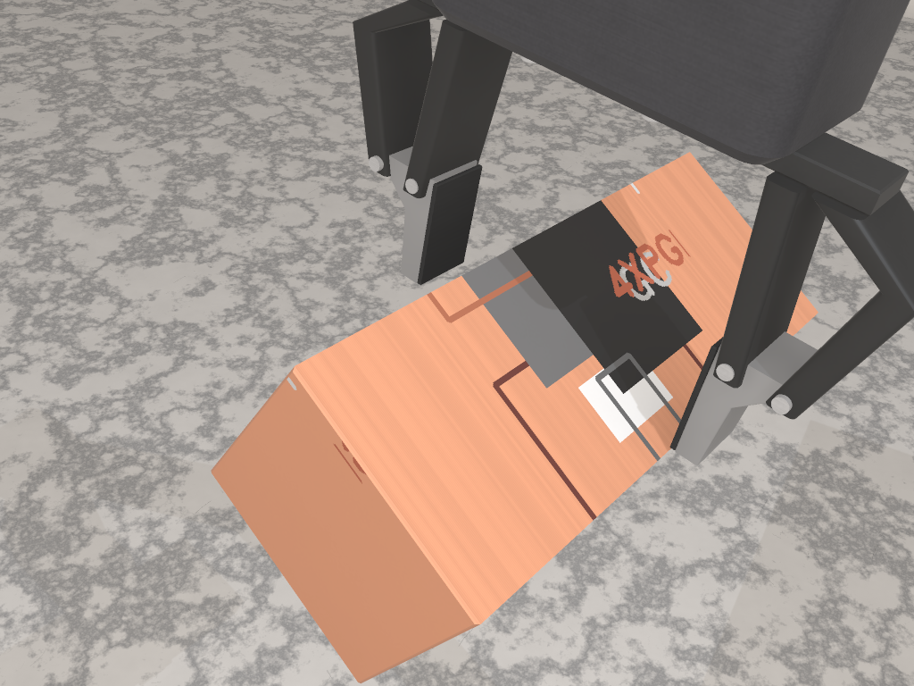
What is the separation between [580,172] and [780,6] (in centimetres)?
197.6

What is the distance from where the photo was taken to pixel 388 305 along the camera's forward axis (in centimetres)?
168.3

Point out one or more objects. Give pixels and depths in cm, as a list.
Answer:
- box [489,418]: 23.9 cm

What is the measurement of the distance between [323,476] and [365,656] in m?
0.054

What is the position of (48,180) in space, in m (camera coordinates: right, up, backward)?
(-0.826, 0.328, -1.982)

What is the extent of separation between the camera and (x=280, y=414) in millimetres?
229

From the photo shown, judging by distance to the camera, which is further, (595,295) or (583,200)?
(583,200)

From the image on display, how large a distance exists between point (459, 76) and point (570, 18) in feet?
0.180

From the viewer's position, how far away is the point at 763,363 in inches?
9.32

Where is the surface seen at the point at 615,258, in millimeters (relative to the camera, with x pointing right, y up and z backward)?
(47, 25, -290)

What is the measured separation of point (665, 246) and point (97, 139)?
206.5 cm

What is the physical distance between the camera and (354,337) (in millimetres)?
230

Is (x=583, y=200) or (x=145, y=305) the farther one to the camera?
(x=583, y=200)

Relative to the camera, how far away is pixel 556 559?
1248 millimetres

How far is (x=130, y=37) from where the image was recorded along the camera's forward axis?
2639mm

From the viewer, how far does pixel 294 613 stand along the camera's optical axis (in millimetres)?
1163

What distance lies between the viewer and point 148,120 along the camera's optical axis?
2233 millimetres

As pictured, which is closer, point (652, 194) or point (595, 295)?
point (595, 295)
